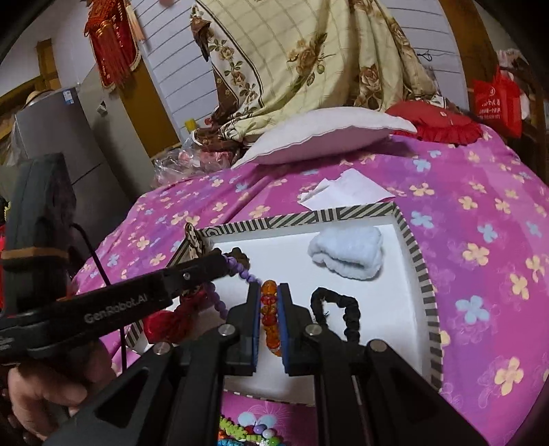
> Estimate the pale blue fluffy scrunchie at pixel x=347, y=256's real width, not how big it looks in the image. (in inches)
approximately 2.1 inches
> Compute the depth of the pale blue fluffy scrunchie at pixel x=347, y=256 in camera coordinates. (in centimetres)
approximately 20.1 centimetres
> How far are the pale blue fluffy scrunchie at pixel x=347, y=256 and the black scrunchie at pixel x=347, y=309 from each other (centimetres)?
approximately 5.4 centimetres
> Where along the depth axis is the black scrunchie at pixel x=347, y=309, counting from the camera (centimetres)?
approximately 18.1 centimetres
